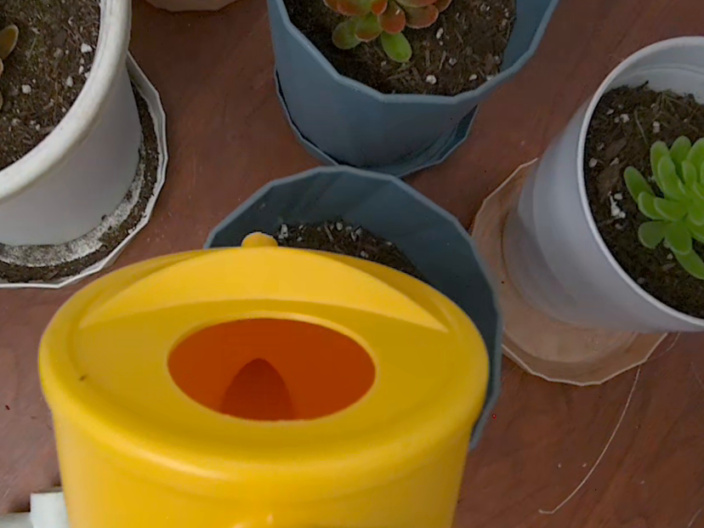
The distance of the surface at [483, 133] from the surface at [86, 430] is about 0.366 m.
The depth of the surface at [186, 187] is 0.367 m.
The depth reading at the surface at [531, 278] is 0.350 m.
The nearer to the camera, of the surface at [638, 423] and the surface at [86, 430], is the surface at [86, 430].
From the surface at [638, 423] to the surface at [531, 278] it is 0.130 m.
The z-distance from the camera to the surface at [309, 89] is 0.288 m.
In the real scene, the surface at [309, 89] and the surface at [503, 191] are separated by 0.165 m, point to point.
